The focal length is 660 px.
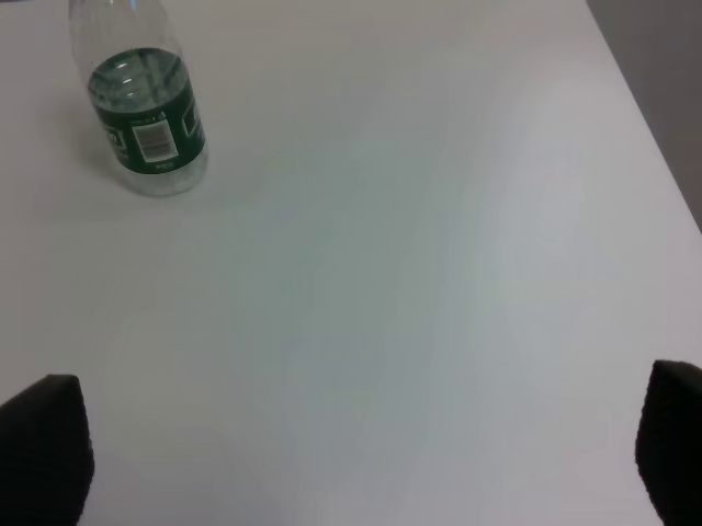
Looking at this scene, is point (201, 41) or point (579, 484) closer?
point (579, 484)

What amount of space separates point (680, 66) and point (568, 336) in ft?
1.627

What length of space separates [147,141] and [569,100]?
305 mm

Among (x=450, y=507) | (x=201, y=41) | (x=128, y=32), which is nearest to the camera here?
(x=450, y=507)

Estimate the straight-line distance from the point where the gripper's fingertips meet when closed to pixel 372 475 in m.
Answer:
0.221

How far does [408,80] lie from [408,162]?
0.090 meters

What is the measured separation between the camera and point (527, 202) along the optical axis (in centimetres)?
43.6

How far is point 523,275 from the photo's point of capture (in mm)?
400

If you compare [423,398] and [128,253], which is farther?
[128,253]

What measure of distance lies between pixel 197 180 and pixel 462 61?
0.759 feet

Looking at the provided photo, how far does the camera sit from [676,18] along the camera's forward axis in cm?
67.9

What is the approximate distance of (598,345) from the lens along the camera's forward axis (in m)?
0.371

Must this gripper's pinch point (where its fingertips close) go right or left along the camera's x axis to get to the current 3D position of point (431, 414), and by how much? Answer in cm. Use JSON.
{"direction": "right", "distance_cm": 3.9}

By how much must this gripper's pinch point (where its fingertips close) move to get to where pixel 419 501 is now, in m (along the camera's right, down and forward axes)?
(0.030, 0.082, 0.201)

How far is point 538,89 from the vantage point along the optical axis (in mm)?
503

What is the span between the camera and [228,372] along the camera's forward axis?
1.192ft

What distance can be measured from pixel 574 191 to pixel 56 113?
375 mm

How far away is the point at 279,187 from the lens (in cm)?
44.6

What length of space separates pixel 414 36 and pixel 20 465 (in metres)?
0.509

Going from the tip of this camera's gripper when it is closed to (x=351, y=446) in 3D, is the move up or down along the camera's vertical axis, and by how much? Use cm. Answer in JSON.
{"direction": "down", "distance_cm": 6.1}

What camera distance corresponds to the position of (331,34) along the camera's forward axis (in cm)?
54.9

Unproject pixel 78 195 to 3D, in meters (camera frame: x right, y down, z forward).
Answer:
(-0.180, -0.048, 0.443)

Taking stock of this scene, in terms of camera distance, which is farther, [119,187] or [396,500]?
[119,187]

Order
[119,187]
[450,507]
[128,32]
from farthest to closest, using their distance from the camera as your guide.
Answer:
[119,187] → [128,32] → [450,507]

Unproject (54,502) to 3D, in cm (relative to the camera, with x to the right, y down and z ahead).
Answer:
(-4.7, 3.8, 10.7)

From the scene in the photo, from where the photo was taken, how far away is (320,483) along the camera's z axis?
0.326m

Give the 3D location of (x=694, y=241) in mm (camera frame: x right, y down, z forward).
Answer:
(215, -16, 414)
